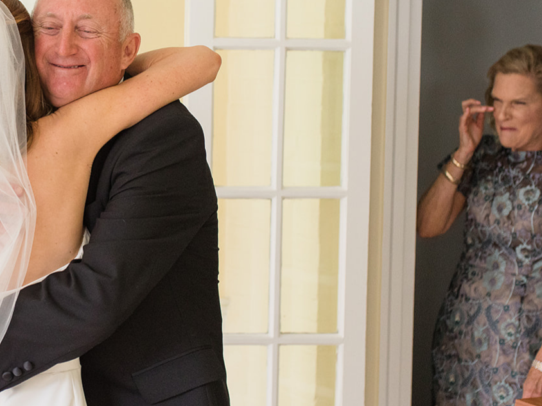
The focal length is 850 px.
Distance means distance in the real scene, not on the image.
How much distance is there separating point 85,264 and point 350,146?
1411mm

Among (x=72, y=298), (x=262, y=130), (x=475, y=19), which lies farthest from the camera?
(x=475, y=19)

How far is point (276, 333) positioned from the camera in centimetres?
264

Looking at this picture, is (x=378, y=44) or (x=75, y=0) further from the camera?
(x=378, y=44)

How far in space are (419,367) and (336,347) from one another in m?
1.47

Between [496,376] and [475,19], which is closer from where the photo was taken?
[496,376]

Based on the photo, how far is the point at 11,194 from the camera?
4.45 feet

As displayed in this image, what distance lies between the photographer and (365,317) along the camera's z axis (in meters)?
2.71

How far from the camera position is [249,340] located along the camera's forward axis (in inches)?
103

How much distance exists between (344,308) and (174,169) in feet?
4.38

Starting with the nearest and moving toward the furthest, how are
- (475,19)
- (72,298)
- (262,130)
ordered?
(72,298)
(262,130)
(475,19)

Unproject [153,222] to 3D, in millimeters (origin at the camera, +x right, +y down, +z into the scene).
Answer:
(-199, 34, 1428)

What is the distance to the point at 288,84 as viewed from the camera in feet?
8.73

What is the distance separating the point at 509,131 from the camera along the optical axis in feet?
10.1

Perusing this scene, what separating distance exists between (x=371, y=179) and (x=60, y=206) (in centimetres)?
152

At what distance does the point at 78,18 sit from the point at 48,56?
87 millimetres

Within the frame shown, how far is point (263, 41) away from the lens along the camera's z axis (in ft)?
8.58

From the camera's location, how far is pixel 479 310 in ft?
10.00

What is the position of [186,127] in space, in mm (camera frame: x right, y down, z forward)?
(-152, -135, 1520)

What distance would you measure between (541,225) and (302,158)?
88cm

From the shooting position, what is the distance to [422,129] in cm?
402

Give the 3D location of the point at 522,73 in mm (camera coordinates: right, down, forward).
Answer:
(880, -454, 3105)

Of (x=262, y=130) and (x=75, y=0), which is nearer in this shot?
(x=75, y=0)
